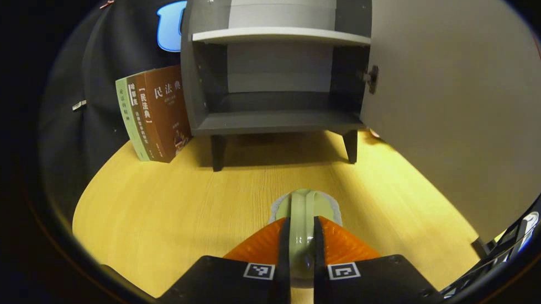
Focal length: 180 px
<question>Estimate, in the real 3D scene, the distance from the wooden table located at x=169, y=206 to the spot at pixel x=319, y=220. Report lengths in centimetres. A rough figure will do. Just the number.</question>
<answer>33</answer>
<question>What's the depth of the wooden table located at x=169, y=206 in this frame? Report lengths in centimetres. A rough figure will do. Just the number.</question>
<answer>32</answer>
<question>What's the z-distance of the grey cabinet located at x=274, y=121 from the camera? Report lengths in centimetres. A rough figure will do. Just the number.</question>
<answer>35</answer>
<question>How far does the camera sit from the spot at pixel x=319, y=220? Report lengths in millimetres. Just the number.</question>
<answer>128</answer>
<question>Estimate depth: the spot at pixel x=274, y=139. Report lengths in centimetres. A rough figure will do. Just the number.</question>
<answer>53</answer>
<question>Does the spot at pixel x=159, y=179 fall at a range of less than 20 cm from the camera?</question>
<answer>No</answer>
